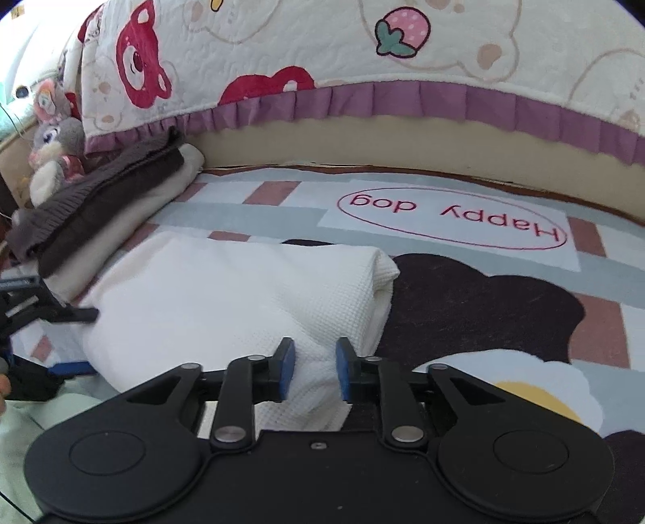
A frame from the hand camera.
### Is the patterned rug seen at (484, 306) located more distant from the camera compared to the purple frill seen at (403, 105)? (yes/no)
No.

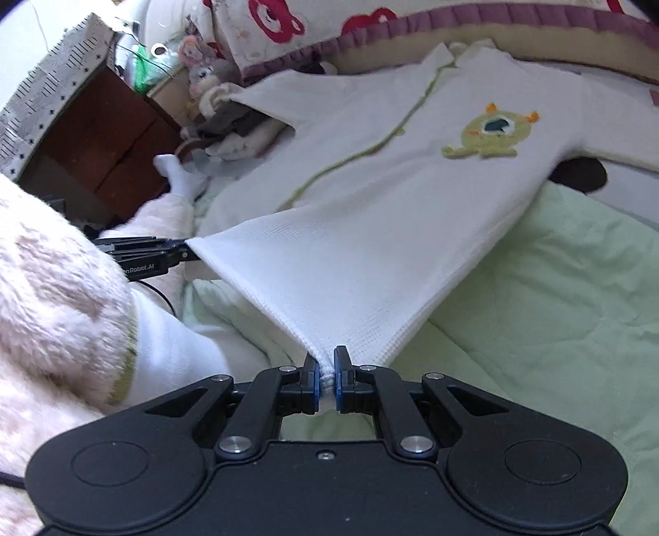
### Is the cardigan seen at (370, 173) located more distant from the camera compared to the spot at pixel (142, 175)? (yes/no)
No.

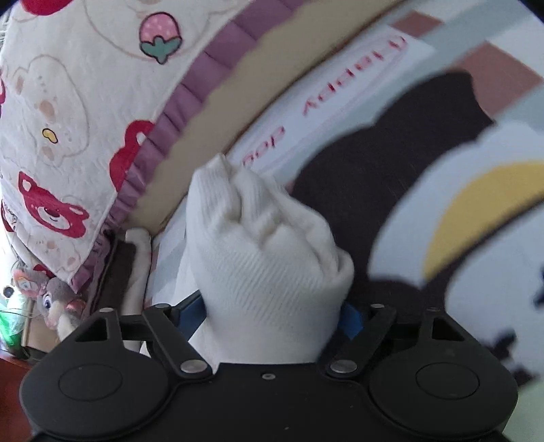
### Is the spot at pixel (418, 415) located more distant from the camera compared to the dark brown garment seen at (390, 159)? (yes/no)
No.

